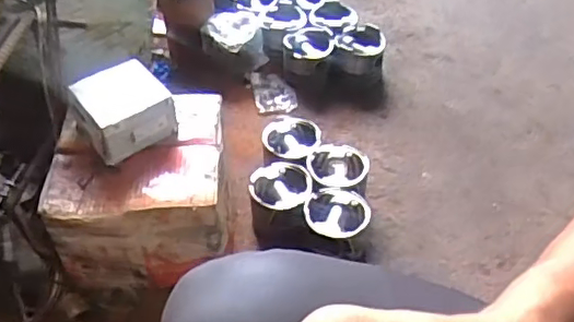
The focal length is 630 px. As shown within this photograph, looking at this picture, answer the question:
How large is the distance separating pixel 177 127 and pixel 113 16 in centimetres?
37.1

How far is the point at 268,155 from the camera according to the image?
97.8 cm

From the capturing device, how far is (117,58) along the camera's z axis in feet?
3.918

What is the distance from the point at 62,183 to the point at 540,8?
1.067 m

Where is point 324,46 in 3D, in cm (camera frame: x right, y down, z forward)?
(7.0, -21.7, 117.6)

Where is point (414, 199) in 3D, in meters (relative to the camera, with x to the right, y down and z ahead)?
(0.205, 0.061, 1.005)

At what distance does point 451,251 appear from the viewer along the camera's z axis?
92.4cm

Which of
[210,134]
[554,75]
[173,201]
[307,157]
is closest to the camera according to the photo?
[173,201]

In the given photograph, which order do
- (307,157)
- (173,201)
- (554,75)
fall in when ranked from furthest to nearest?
(554,75), (307,157), (173,201)

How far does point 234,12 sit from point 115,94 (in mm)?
448

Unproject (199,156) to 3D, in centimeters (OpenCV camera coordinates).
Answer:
(-11.5, -0.6, 83.0)

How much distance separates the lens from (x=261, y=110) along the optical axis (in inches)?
45.75

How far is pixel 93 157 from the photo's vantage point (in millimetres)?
828

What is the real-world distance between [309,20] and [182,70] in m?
0.269

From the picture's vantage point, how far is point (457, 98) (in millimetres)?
1163

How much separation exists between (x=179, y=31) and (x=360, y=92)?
1.203 feet

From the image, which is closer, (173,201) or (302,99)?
(173,201)

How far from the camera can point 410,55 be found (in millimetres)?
1268

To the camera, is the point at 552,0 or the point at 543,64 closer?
the point at 543,64

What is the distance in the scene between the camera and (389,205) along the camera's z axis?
0.992 metres

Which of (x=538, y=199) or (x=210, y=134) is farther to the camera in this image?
(x=538, y=199)

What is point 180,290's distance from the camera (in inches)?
15.21

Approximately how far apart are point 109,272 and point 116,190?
0.433 feet
